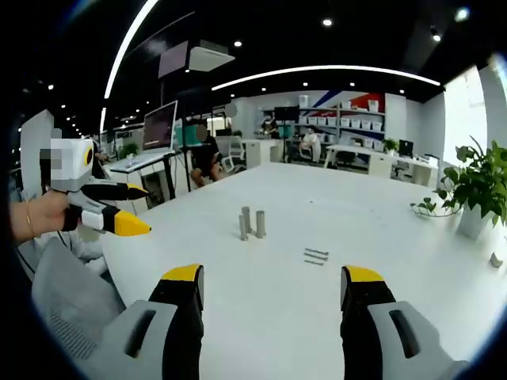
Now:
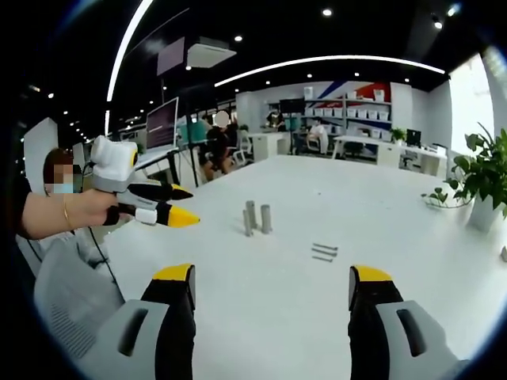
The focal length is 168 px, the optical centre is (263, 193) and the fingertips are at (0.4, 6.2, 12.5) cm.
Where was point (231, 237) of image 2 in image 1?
[227, 241]
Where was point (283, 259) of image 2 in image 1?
[278, 262]
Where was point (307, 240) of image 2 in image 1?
[300, 245]
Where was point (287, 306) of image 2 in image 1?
[282, 307]
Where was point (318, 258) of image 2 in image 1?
[310, 262]
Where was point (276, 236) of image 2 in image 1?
[269, 240]
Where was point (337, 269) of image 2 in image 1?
[327, 273]
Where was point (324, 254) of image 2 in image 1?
[315, 258]
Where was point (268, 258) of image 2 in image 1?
[263, 261]
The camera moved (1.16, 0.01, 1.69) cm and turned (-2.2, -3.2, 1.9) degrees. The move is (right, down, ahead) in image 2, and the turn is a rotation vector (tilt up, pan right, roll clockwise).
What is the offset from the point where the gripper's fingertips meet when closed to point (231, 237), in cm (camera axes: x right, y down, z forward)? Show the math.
In image 1: (227, 241)
Lens distortion: small
Corrected for the turn = (227, 241) rotated by (2.2, 3.2, -1.9) degrees = (238, 235)
Shift in x = 238 - 231 = 7 px, too small to triangulate
Depth by eye ~ 36.1 cm
Right of the camera ~ -7.2 cm
Down from the camera ~ 10.0 cm
Offset = (right, down, depth) - fingertips = (-7.2, 10.0, 36.1) - (0.4, 6.2, 12.5) = (-7.6, 3.8, 23.6) cm
Is that point where the fingertips would close? no
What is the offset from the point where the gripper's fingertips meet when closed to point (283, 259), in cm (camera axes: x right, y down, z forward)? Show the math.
In image 1: (278, 262)
Lens distortion: small
Corrected for the turn = (278, 262) rotated by (2.2, 3.2, -1.9) degrees = (289, 254)
Shift in x = 289 - 283 = 6 px, too small to triangulate
Depth by eye ~ 29.0 cm
Right of the camera ~ 3.7 cm
Down from the camera ~ 12.1 cm
Offset = (right, down, depth) - fingertips = (3.7, 12.1, 29.0) - (0.4, 6.2, 12.5) = (3.3, 5.9, 16.5) cm
Is that point where the fingertips would close? no
